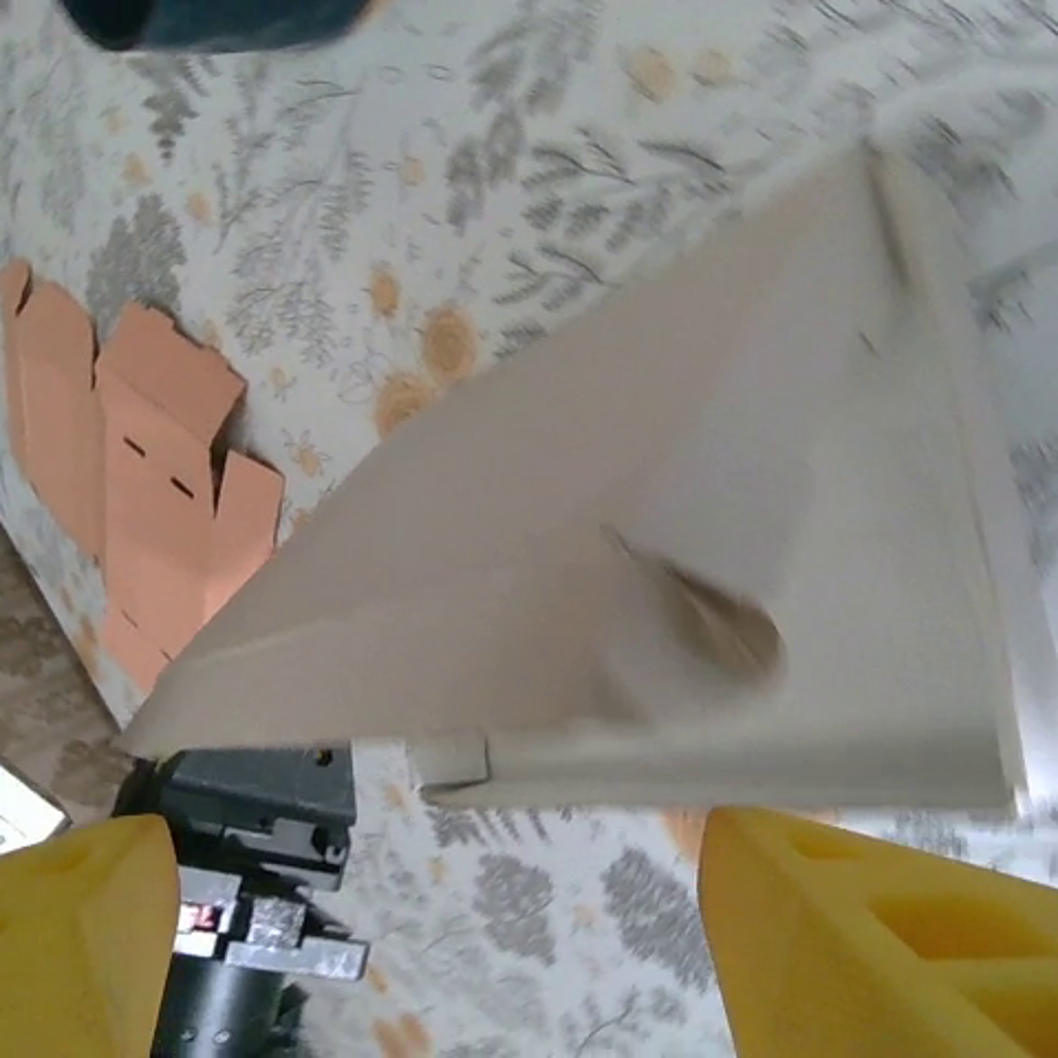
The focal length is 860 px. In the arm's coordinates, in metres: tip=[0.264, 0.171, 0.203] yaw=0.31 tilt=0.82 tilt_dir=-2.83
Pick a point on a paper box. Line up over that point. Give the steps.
Paper box: at (190, 534)
Going straight down, the gripper lands at: (991, 440)
Offset right in the picture ≈ -0.368 m
Offset up in the picture ≈ -0.137 m
Picture right, in the arm's axes = (cos(yaw), sin(yaw)) = (cos(0.31), sin(0.31)) = (0.952, 0.305)
Picture up, in the arm's axes = (-sin(yaw), cos(yaw)) = (-0.305, 0.952)
Move = offset right × picture right + offset up × picture up = -0.368 × (0.952, 0.305) + (-0.137) × (-0.305, 0.952) = (-0.309, -0.243) m
Goal = tip + move = (0.264, 0.171) + (-0.309, -0.243) = (-0.045, -0.072) m
Distance to move = √((-0.309)² + (-0.243)²) = 0.393 m
Lined up to begin with (within 0.02 m)? 0.393 ≥ 0.02, so no
